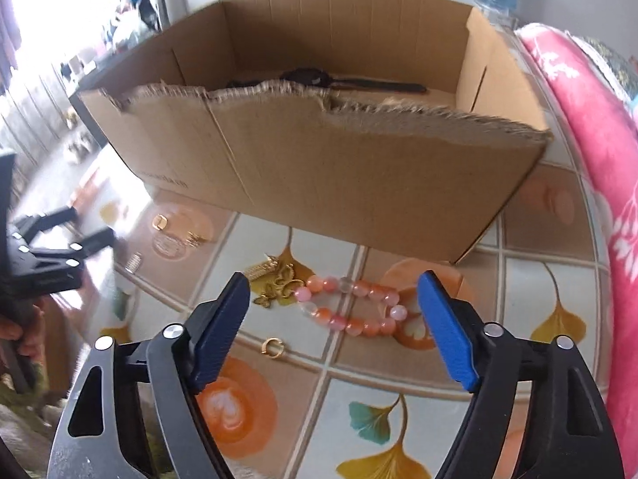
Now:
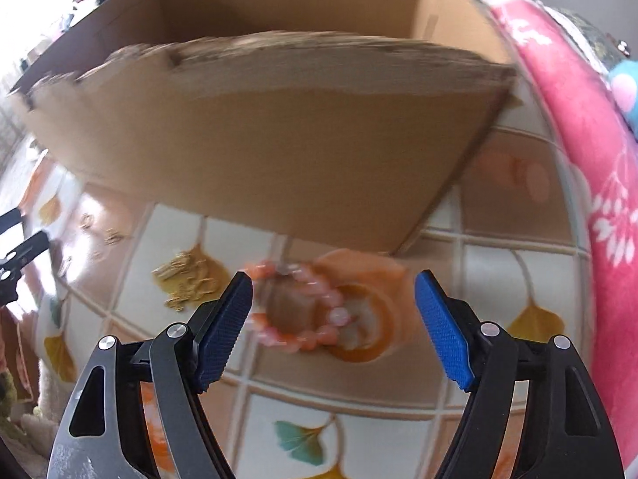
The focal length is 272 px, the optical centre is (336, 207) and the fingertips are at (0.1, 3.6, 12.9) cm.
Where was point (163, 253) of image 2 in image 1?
[249, 256]
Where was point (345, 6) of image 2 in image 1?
[403, 45]
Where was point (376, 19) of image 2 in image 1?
[431, 58]
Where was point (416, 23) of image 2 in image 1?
[466, 64]
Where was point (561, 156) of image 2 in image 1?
[586, 184]
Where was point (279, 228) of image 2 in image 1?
[358, 240]
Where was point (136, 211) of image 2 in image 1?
[218, 218]
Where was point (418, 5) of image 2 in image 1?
[468, 49]
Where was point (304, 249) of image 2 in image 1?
[379, 257]
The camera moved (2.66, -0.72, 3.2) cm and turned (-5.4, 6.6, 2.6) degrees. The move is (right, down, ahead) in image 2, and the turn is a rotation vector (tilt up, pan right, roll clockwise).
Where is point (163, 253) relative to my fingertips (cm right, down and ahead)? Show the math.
Match in image 1: (249, 256)
Lens distortion: too large to triangulate
Depth by eye ≈ 13.5 cm
Right of the camera ≈ -10.2 cm
Down from the camera ≈ 2.7 cm
Offset = (right, down, depth) - fingertips = (-10.2, 2.7, 13.5) - (0.1, 3.6, 12.9) = (-10.3, -0.9, 0.6) cm
Between the fingers? no
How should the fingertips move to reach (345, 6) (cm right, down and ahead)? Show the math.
Match in image 1: (403, 45)
Lens distortion: too large to triangulate
Depth by eye ≈ 20.2 cm
Right of the camera ≈ 0.9 cm
Down from the camera ≈ -18.7 cm
Offset = (right, down, depth) - fingertips = (0.9, -18.7, 20.2) - (0.1, 3.6, 12.9) = (0.8, -22.3, 7.3) cm
Between the fingers? no
